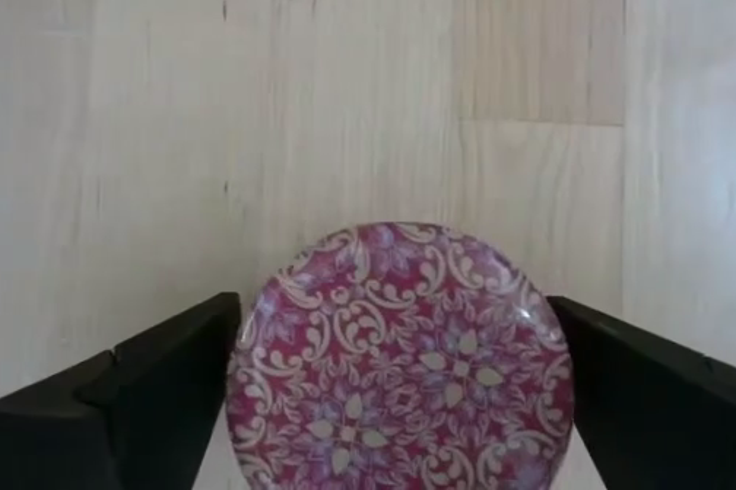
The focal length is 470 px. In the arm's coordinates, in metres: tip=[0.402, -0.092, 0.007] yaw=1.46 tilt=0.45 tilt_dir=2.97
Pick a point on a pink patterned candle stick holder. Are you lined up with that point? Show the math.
Pink patterned candle stick holder: pixel (399, 359)
Going straight down, the gripper lands at: (388, 315)
Gap right in the picture ≈ -0.001 m
Gap up in the picture ≈ -0.006 m
Picture right, in the arm's axes = (cos(yaw), sin(yaw)) = (cos(1.46), sin(1.46)) = (0.111, 0.994)
Picture up, in the arm's axes = (-sin(yaw), cos(yaw)) = (-0.994, 0.111)
Move = gap right * picture right + gap up * picture up = -0.001 * (0.111, 0.994) + (-0.006) * (-0.994, 0.111) = (0.006, -0.002) m
Goal = tip + move = (0.402, -0.092) + (0.006, -0.002) = (0.408, -0.094) m
Distance to move = sqrt(0.006^2 + (-0.002)^2) = 0.006 m
Lined up (within 0.02 m)? 0.006 < 0.02, so yes
